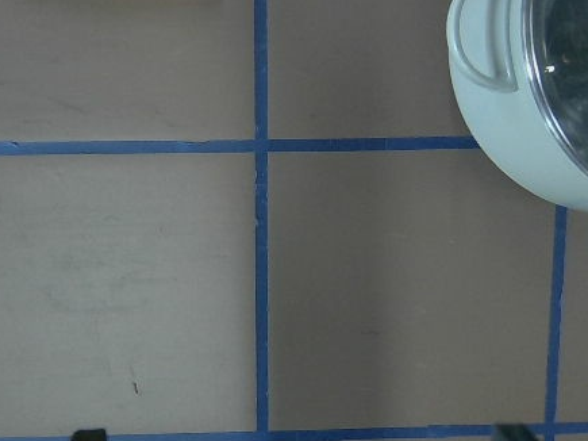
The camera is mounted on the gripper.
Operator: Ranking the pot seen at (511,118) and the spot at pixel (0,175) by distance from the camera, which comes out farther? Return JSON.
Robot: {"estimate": "spot at pixel (0,175)"}
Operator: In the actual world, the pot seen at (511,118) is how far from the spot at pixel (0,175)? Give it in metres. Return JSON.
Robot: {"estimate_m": 0.367}
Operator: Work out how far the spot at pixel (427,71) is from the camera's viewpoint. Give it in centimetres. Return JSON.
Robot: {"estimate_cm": 48.8}
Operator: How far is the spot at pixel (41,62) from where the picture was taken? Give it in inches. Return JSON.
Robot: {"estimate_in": 18.1}
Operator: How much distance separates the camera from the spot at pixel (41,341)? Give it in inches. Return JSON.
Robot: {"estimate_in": 19.1}
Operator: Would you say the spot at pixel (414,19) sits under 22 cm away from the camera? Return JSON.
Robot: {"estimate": false}
